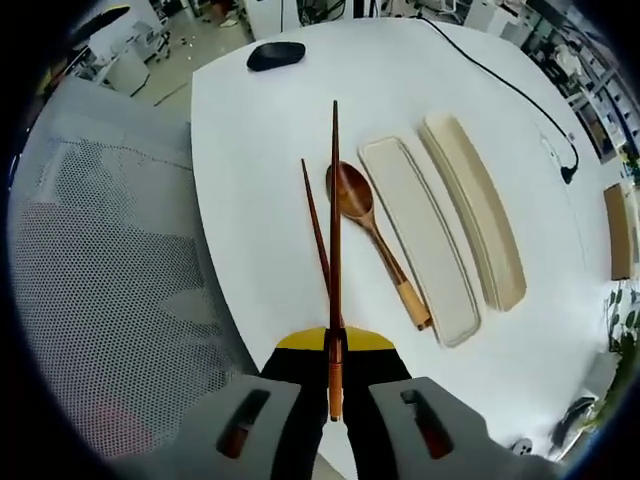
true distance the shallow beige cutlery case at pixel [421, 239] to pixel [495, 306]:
12.7cm
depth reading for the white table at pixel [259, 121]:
23.8cm
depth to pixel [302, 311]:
19.2cm
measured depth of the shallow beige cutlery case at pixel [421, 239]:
19.9cm
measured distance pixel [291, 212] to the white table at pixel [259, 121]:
13.9cm
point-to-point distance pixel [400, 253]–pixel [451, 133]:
16.6cm
